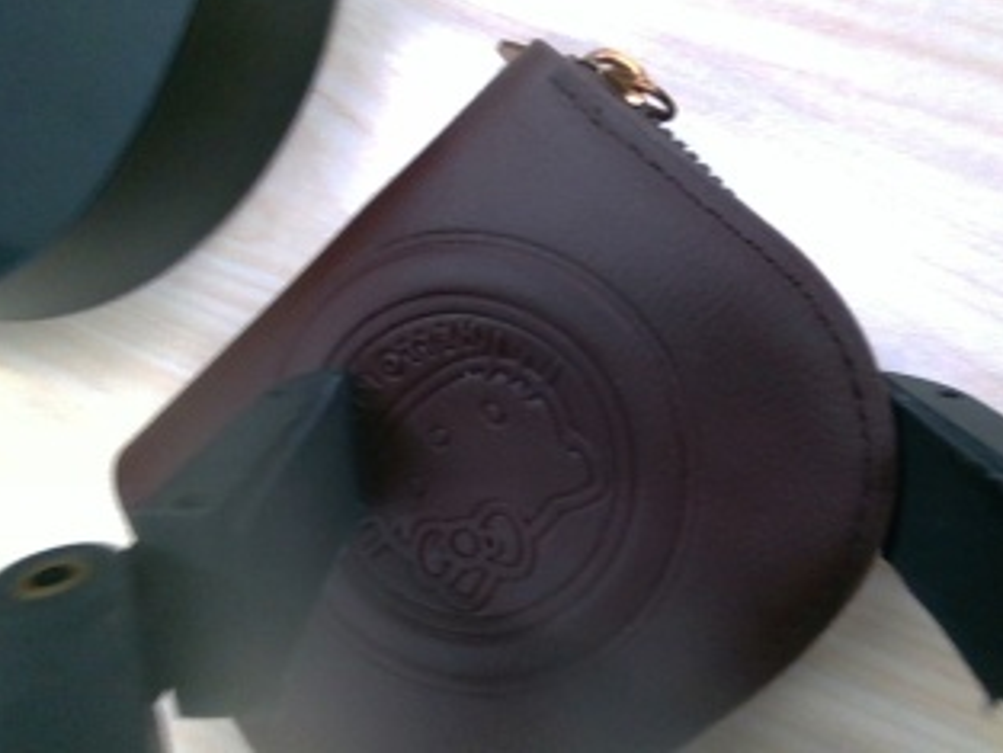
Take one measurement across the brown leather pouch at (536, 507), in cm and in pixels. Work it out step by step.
Real size ≈ 8.4 cm
Edges: (303, 276), (733, 702)
Size in the image = √((733 - 303)² + (702 - 276)²) = 605 px
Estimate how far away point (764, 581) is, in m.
0.09
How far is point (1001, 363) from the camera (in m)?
0.10
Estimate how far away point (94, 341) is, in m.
0.14
